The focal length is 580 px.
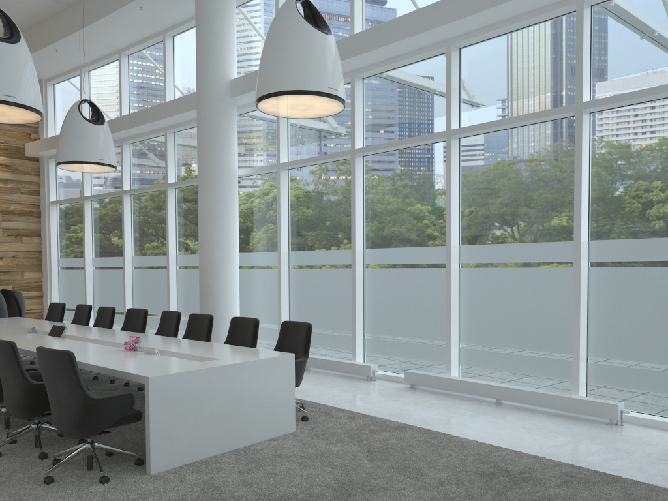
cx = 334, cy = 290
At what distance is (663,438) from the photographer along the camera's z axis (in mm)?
5154

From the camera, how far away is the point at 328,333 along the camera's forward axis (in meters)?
8.83

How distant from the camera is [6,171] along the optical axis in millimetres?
13748

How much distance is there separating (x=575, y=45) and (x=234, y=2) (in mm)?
5746

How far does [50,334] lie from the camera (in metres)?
7.19

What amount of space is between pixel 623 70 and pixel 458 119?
192cm

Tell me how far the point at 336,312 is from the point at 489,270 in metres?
2.62

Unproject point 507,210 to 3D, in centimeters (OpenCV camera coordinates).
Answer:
(201, -93, 670)

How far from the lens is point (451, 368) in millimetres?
7145

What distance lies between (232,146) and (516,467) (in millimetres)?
6943

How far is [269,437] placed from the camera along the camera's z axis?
5142 mm

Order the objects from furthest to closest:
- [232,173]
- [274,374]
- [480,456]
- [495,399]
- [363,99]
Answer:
[232,173], [363,99], [495,399], [274,374], [480,456]

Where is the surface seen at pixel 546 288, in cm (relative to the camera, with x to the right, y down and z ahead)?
(235, -2, 639)

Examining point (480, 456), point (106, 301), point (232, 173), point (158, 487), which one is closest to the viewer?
point (158, 487)

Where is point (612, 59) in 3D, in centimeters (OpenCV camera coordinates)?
(280, -232, 581)

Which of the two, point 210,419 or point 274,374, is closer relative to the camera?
point 210,419

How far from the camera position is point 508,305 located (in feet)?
22.1

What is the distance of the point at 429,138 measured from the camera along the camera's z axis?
725cm

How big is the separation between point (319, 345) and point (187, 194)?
171 inches

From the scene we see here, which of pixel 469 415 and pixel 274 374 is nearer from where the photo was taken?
pixel 274 374

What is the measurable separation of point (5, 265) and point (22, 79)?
9.59m

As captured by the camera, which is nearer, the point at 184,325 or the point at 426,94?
the point at 426,94

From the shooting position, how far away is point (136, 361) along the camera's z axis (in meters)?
4.97
